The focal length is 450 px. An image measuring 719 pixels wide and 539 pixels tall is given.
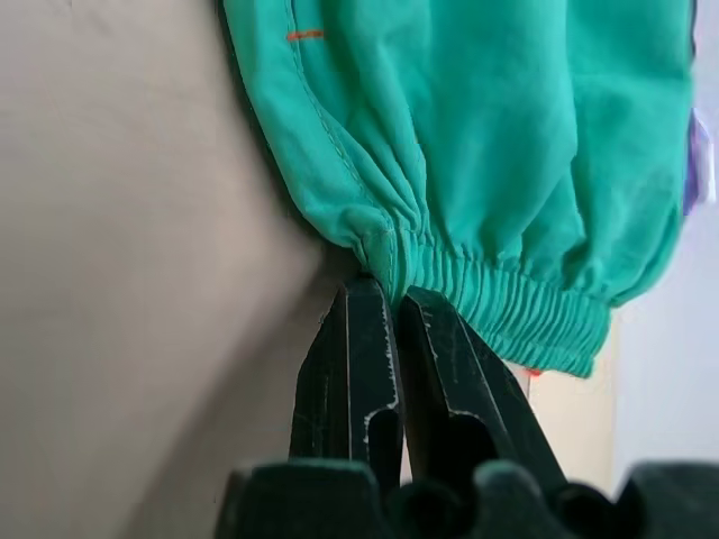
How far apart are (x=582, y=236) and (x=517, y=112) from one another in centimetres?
3.8

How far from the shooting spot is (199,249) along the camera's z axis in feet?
0.273

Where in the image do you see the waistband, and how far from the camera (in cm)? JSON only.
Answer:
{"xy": [493, 297], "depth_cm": 10.8}

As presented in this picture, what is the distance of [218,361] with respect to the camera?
84 millimetres

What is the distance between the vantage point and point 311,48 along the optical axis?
88 millimetres

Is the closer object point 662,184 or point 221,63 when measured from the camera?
point 221,63

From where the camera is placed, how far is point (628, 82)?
121 millimetres

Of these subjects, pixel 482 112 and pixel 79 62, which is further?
pixel 482 112

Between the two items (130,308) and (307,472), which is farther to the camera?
(130,308)

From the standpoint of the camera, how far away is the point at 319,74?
89mm

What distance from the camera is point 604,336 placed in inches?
5.17

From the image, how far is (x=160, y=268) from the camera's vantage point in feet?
0.254

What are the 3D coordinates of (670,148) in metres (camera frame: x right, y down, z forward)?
(0.087, -0.033, 0.122)

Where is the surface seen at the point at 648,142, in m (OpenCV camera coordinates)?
(0.079, -0.034, 0.119)

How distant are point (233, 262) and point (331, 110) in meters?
0.037

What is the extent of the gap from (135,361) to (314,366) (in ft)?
0.103

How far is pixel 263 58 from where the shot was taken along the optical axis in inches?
3.22

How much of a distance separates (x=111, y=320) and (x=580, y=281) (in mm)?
111
